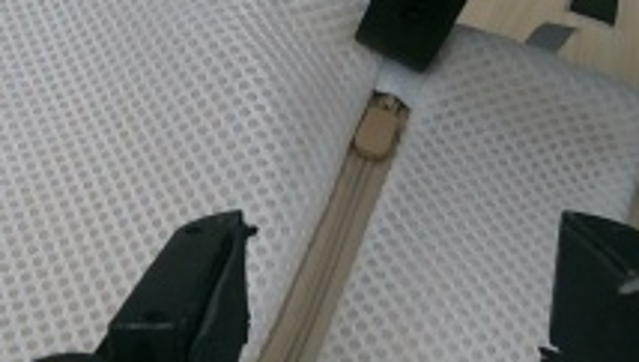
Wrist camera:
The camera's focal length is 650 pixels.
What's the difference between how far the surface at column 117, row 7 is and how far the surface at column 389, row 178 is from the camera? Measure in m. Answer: 0.046 meters
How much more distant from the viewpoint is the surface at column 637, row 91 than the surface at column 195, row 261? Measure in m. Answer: 0.112 meters
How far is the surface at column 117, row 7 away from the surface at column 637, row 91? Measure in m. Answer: 0.175 meters
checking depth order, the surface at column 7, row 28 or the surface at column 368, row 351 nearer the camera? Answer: The surface at column 368, row 351
